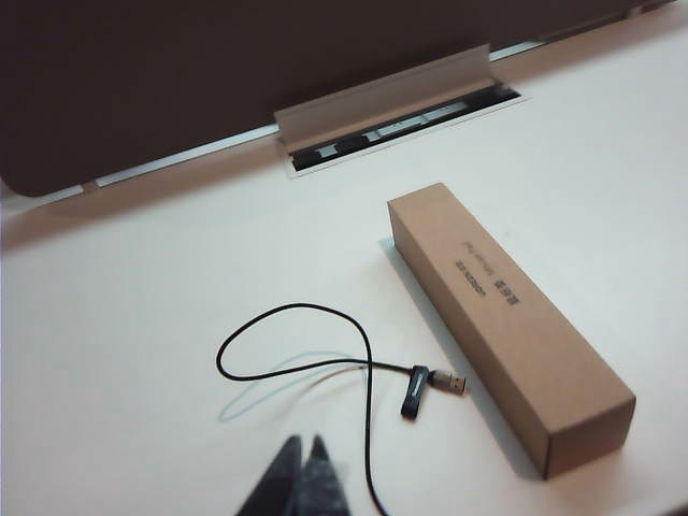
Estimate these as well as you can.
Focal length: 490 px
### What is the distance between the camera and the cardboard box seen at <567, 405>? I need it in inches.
Approx. 12.8 in.

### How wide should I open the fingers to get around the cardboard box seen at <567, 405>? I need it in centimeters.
Approx. 8.5 cm.

